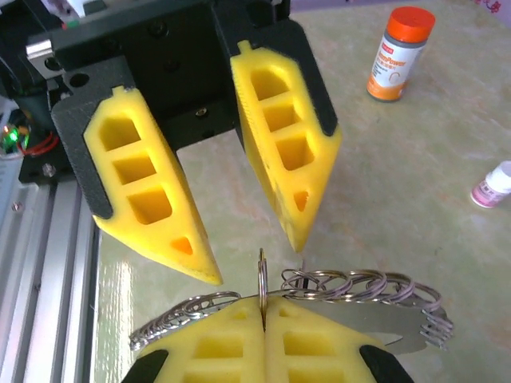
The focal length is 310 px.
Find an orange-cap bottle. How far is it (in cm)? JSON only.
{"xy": [410, 24], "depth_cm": 35.7}
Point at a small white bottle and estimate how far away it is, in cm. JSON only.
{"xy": [493, 187], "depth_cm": 32.1}
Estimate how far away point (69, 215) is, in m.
0.334
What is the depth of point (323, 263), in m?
0.305
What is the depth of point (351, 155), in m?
0.384
